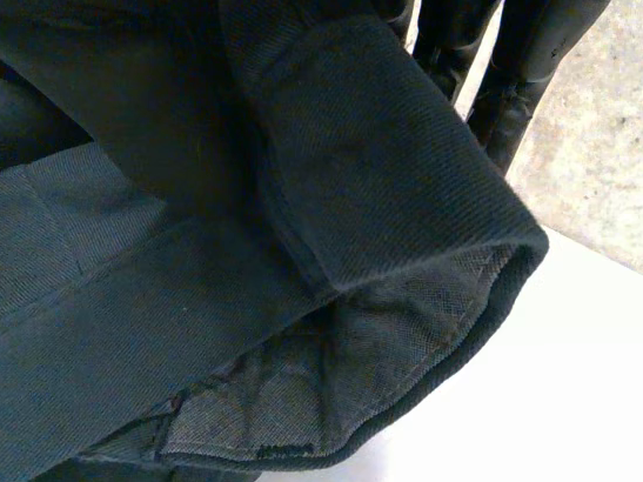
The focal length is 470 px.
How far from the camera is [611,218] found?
22.14 inches

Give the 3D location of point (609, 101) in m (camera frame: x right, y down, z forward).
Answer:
(0.337, -0.163, 0.538)

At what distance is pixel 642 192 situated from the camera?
1.767ft

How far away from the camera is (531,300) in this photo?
0.41 m

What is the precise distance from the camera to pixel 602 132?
21.58 inches

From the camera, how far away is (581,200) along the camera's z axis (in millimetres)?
577

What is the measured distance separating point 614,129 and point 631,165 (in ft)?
0.15

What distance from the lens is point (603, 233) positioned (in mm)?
571

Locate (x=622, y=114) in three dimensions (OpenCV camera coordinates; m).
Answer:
(0.349, -0.147, 0.533)

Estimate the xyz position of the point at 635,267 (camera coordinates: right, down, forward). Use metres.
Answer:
(0.377, 0.032, 0.558)

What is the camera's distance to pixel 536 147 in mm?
595

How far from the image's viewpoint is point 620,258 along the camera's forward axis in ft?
1.85

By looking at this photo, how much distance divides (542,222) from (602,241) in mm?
72

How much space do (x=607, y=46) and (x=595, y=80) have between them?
3.8 centimetres

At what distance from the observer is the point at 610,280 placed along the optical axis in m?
0.51

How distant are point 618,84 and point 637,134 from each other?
2.44 inches

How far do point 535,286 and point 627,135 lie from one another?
247mm
